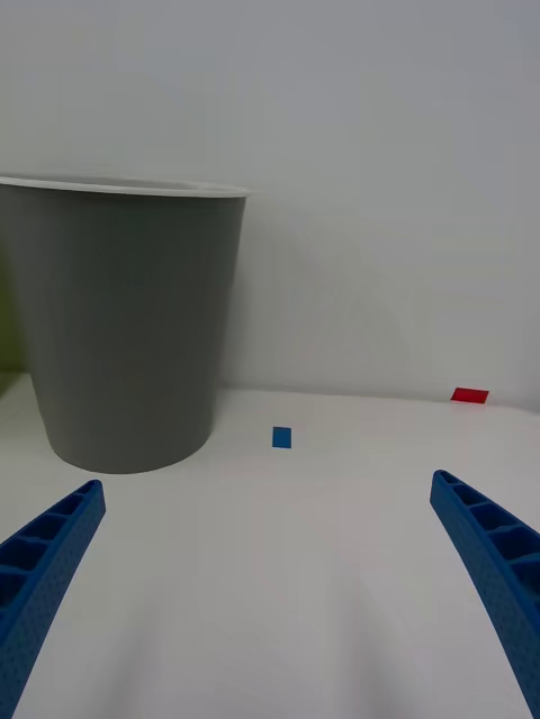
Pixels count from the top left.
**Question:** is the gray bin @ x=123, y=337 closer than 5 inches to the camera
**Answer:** no

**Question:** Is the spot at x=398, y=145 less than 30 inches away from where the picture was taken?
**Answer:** yes

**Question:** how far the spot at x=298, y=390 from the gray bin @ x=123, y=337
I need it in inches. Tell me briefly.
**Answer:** It's about 10.9 inches.

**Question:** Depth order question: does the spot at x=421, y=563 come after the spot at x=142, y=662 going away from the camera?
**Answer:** yes

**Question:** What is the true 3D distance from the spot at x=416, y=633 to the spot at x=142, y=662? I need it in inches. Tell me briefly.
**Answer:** Around 6.2 inches.

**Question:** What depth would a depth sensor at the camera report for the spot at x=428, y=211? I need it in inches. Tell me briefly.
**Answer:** Looks like 18.0 inches.

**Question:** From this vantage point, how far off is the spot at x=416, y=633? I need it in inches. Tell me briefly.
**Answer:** The spot at x=416, y=633 sits about 10.3 inches away.

